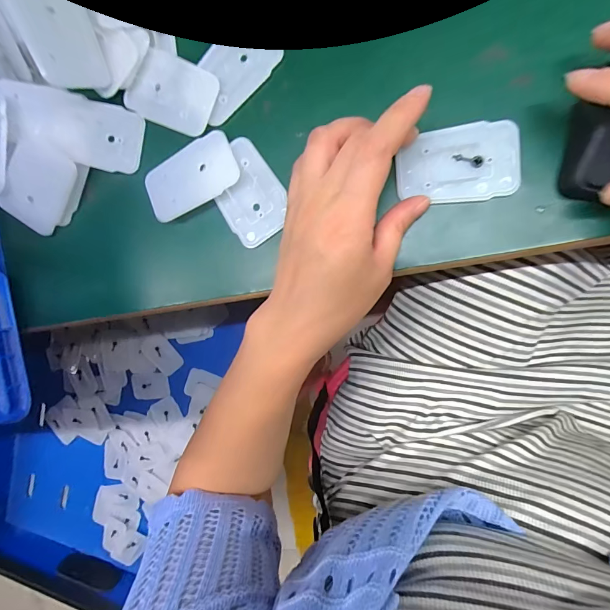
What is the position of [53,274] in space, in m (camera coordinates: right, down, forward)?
(-0.229, -0.027, 0.321)

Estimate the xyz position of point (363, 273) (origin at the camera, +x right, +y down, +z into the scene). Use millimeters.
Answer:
(31, -17, 186)

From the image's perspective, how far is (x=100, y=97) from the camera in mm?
256

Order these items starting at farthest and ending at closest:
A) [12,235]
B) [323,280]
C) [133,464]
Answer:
1. [133,464]
2. [12,235]
3. [323,280]

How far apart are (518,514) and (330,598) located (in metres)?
0.15

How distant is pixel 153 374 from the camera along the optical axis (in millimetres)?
595

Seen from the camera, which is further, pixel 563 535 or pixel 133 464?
pixel 133 464

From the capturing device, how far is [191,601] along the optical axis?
0.610ft

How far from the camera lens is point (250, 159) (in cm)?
24.0

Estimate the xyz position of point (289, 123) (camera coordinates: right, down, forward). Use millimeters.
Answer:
(-11, -123, 239)

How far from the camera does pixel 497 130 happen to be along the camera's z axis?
0.21 meters

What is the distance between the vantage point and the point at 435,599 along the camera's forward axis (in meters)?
0.18

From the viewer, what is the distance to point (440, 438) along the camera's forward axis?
303 mm

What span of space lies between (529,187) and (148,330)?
550 mm

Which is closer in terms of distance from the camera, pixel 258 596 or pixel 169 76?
pixel 258 596

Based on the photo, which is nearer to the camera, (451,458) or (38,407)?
(451,458)

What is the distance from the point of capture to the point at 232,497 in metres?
0.26

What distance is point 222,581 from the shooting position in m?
0.20

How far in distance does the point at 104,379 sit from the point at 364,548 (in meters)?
0.56

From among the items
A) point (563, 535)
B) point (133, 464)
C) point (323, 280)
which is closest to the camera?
point (323, 280)

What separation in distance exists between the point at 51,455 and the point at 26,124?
0.69 meters

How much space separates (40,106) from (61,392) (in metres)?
0.59

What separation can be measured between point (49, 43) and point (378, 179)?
231 mm
